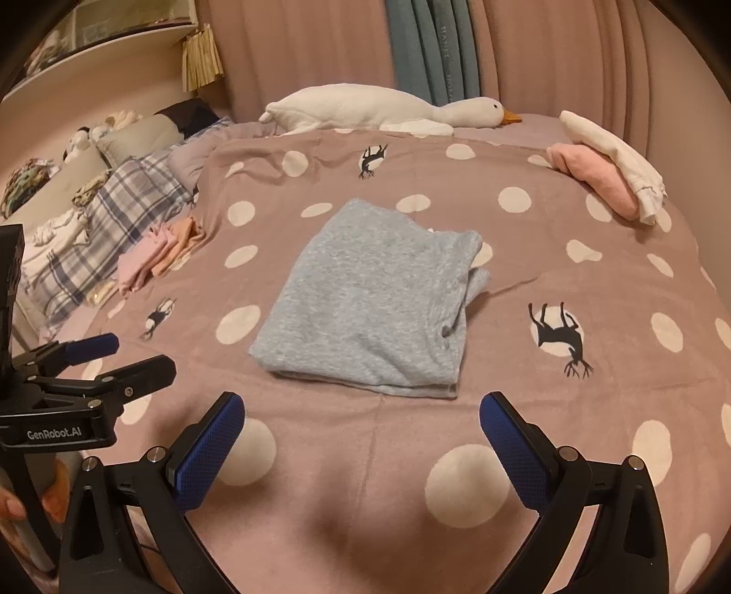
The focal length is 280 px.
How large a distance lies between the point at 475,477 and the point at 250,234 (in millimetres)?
569

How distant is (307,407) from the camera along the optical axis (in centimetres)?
24.1

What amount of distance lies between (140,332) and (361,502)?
0.445 meters

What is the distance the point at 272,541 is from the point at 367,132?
31.03 inches

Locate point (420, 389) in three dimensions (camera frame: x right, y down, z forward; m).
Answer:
(0.049, 0.065, 0.235)

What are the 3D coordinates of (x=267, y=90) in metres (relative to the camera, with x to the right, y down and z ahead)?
(-0.536, -1.232, 1.119)

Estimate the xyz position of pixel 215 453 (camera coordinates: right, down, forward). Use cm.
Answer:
(-5.1, 4.7, 7.8)

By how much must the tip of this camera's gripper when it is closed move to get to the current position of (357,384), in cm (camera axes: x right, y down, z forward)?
(-0.8, 2.7, 12.0)

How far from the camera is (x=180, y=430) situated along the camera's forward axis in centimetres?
23.7

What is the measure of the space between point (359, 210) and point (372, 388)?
22.8cm

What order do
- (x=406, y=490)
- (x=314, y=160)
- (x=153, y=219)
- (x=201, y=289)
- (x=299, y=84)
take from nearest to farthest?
1. (x=406, y=490)
2. (x=201, y=289)
3. (x=314, y=160)
4. (x=153, y=219)
5. (x=299, y=84)

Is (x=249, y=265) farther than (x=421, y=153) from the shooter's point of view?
No

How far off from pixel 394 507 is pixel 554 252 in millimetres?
398

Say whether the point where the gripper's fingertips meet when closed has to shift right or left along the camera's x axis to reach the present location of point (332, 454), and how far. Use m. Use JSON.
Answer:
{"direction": "left", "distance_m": 0.027}

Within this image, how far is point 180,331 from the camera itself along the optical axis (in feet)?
1.175

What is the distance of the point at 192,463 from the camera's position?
0.208ft

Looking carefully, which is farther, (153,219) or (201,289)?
(153,219)

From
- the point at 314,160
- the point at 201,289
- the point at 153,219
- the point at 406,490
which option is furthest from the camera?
the point at 153,219

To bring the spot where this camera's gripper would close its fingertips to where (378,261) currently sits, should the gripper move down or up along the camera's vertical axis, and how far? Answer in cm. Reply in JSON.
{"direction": "up", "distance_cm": 9.4}

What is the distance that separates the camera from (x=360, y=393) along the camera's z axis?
0.244m

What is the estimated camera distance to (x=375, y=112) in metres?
0.639

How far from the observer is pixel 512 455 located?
3.05 inches

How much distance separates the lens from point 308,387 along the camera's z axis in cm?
25.8

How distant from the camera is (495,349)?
25.4 centimetres

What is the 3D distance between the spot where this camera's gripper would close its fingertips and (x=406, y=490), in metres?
0.112

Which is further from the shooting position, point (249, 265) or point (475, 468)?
point (249, 265)

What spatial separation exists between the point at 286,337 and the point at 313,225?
31.5 cm
